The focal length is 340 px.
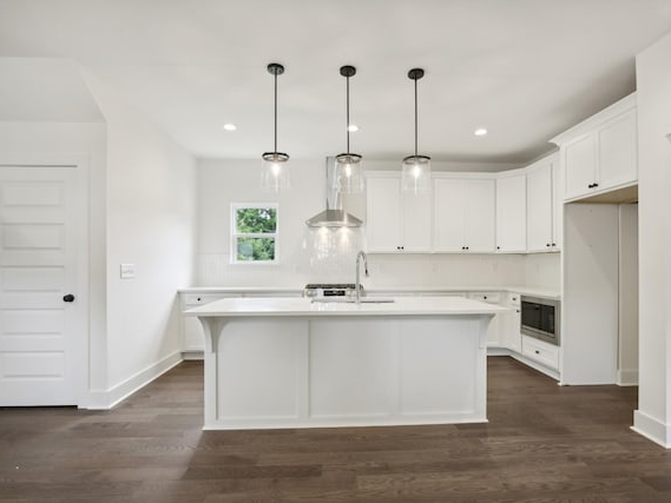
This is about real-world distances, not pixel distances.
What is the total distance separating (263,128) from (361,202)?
170cm

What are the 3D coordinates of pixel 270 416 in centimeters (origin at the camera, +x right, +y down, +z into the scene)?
(-49, 125, 257)

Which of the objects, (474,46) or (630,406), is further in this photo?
(630,406)

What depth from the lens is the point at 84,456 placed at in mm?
2223

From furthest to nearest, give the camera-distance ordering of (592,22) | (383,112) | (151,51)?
(383,112), (151,51), (592,22)

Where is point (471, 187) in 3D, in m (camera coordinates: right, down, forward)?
(1.92, -0.90, 4.69)

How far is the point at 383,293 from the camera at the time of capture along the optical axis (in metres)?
4.50

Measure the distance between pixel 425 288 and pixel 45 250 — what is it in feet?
13.2

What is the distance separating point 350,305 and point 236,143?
9.16 ft

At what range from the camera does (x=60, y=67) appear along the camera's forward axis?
2.61 m

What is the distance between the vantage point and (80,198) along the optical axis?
9.64 ft

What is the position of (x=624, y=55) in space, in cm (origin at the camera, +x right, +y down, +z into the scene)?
(207, -140, 234)

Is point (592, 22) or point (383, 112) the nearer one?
point (592, 22)

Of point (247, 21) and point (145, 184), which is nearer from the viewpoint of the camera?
point (247, 21)

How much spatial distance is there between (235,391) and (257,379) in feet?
0.62

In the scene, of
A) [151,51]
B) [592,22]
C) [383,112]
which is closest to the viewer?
[592,22]

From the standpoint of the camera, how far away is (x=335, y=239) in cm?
497

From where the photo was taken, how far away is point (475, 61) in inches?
96.5

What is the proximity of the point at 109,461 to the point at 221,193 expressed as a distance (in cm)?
358

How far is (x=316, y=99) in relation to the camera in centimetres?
307

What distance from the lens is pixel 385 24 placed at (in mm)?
2092

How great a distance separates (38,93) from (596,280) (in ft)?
17.4

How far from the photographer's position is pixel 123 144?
3.13m
